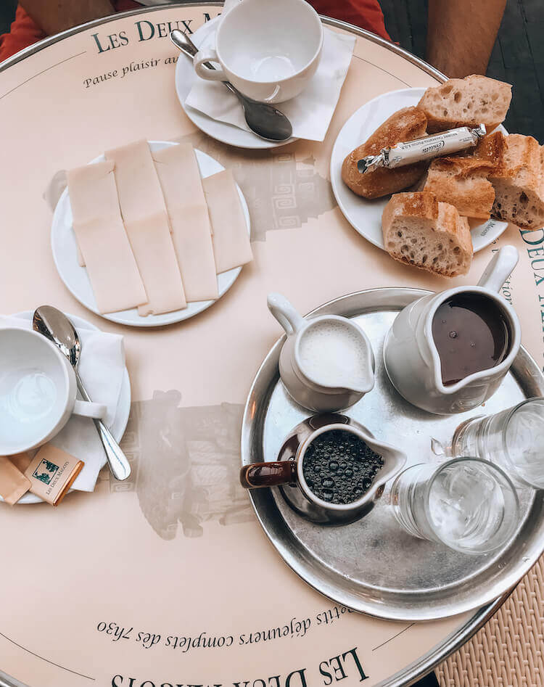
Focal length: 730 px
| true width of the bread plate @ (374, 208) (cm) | 15 |
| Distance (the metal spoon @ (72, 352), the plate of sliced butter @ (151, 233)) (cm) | 11 |
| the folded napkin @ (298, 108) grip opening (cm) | 11 |
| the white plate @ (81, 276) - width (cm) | 15 |
